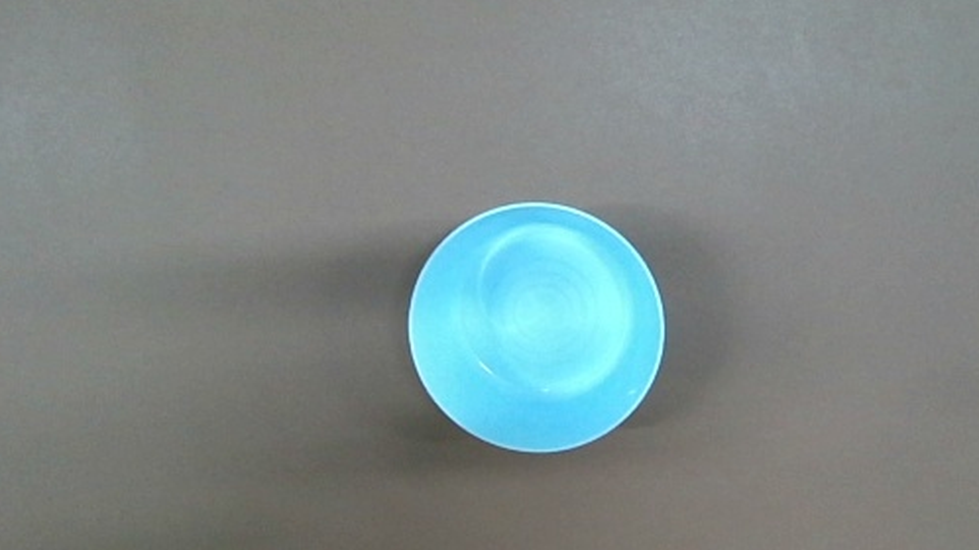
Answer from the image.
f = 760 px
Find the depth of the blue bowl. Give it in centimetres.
40.2

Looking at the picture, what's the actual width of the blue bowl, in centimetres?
12.3

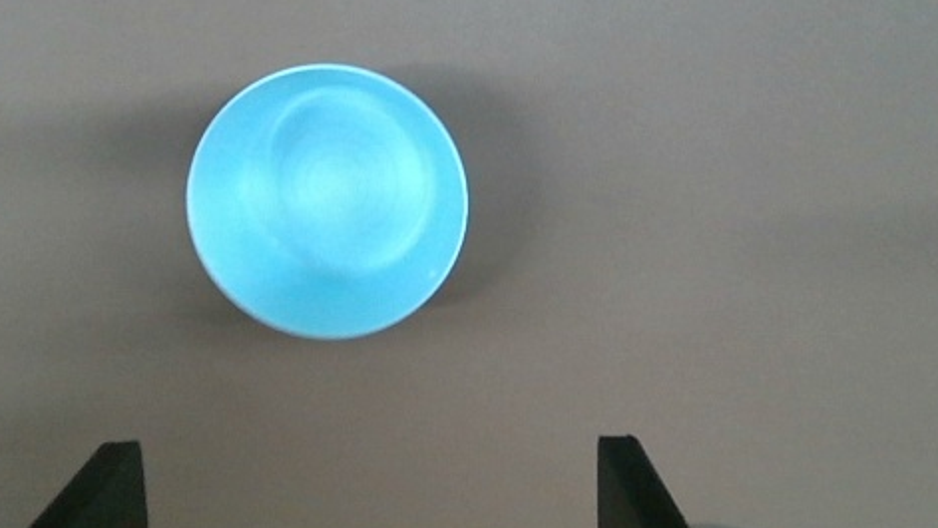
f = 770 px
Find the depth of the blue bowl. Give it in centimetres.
37.4

